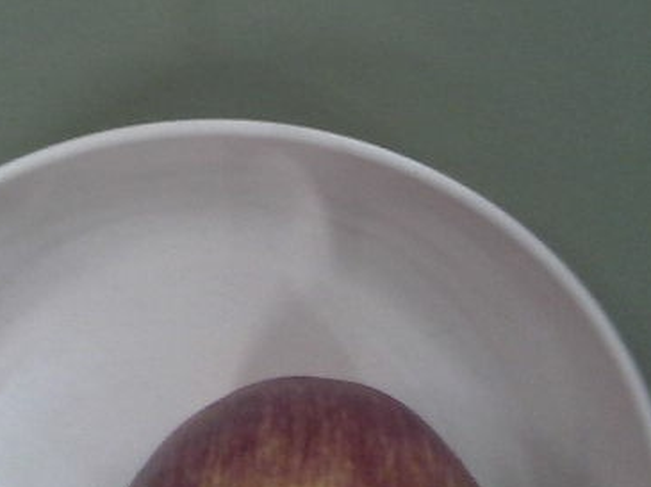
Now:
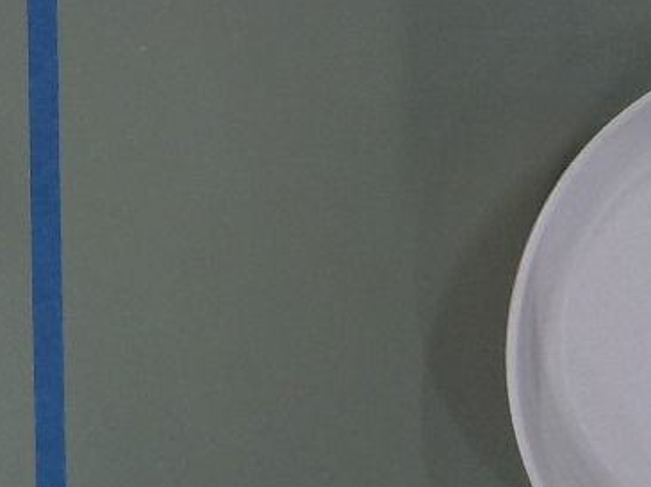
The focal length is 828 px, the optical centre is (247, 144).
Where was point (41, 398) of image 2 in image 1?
out of view
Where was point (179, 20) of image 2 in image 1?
out of view
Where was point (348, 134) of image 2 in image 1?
out of view
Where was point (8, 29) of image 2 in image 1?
out of view
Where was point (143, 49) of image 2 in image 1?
out of view
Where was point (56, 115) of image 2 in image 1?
out of view
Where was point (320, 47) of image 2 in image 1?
out of view
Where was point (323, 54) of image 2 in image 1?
out of view
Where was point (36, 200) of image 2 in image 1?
out of view
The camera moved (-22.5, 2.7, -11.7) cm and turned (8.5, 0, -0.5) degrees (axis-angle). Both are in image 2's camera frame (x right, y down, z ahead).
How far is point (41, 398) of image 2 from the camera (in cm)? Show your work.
Same point in image 1: out of view, so can't triangulate
Depth by eye ≈ 30.1 cm
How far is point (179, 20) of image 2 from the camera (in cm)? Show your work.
Same point in image 1: out of view, so can't triangulate
Depth by eye ≈ 30.7 cm
